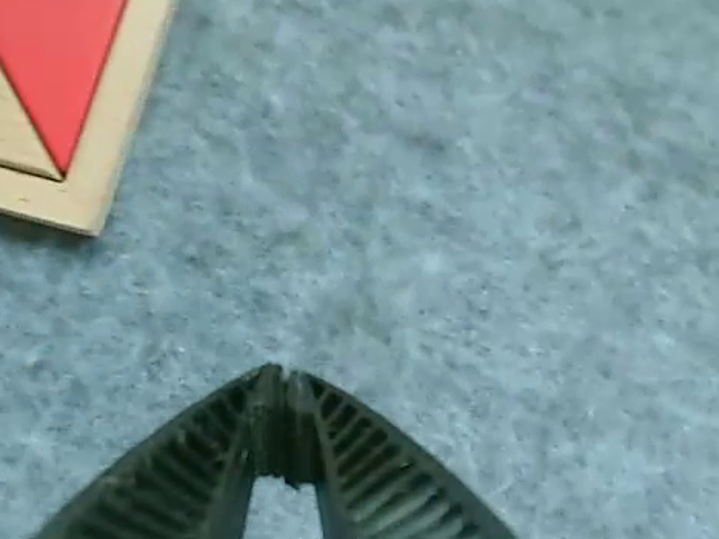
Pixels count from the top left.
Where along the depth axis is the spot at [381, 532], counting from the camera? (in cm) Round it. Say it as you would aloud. nine centimetres
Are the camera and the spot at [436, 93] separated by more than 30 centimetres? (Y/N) N
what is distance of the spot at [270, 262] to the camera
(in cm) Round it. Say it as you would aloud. seventeen centimetres
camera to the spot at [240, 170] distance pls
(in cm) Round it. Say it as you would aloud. seventeen centimetres
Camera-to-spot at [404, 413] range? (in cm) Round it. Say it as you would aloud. seventeen centimetres
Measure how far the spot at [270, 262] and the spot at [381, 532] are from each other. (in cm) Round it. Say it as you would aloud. nine centimetres
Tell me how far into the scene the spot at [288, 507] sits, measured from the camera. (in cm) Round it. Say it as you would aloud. sixteen centimetres
